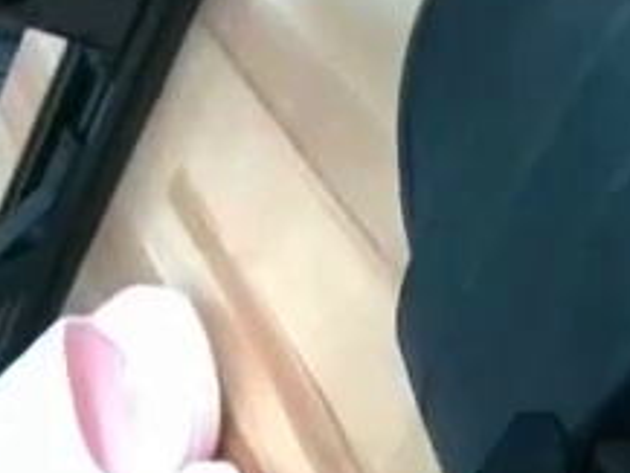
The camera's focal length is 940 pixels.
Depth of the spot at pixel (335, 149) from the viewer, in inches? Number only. 14
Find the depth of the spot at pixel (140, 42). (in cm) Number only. 46
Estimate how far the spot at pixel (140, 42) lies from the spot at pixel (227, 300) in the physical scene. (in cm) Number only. 13
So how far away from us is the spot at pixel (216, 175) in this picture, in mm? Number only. 423
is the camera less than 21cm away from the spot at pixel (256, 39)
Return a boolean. False
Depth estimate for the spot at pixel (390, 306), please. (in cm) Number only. 32
